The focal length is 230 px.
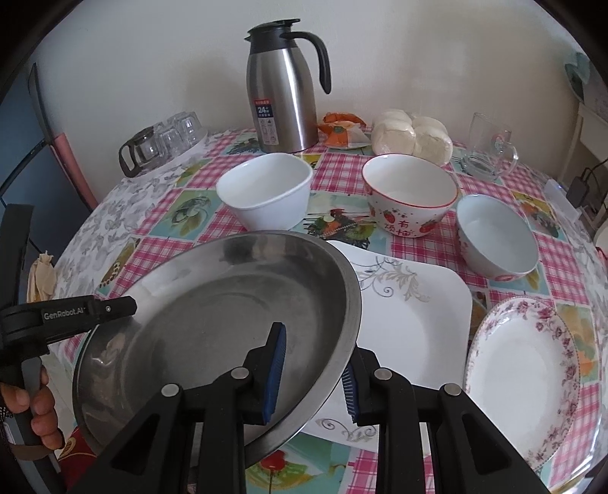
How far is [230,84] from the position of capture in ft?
1.535

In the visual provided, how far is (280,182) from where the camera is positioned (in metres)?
0.310

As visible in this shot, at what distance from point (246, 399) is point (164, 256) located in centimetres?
29.1

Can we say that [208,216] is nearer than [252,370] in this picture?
No

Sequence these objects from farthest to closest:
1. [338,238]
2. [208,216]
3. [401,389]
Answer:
1. [208,216]
2. [338,238]
3. [401,389]

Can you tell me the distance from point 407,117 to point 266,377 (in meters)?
0.458

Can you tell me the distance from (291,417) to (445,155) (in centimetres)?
42.6

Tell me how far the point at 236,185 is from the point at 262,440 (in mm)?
290

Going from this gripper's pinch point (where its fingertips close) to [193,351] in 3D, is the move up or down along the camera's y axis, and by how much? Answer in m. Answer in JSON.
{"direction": "down", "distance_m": 0.029}

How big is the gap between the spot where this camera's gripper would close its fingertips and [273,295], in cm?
5.3

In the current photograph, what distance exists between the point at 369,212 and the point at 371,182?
1.77 inches

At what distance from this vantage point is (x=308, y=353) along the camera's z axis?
131 mm

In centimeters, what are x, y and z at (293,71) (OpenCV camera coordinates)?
(-2.5, -34.2, 30.0)

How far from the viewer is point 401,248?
0.251 meters

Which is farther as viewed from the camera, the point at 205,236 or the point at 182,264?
the point at 205,236

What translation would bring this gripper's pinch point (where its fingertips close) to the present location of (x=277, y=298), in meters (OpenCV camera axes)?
(-0.023, -0.014, 0.039)

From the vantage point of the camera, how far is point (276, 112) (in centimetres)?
34.8

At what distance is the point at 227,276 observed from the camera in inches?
7.89

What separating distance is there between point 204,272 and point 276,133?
0.314 m

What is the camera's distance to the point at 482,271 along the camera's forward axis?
0.185 m

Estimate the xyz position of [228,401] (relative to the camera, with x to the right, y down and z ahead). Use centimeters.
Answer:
(-2.5, 4.2, 6.2)

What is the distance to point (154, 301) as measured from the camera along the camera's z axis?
19.2cm

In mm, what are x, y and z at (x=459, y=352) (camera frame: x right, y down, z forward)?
(123, 68, 152)

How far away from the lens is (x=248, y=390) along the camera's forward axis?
7.2 cm

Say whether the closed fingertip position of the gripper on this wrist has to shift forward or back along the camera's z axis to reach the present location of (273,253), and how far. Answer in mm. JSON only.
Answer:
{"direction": "forward", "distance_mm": 60}

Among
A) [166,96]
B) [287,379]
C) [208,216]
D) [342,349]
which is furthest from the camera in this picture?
[166,96]

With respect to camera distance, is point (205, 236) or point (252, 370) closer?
point (252, 370)
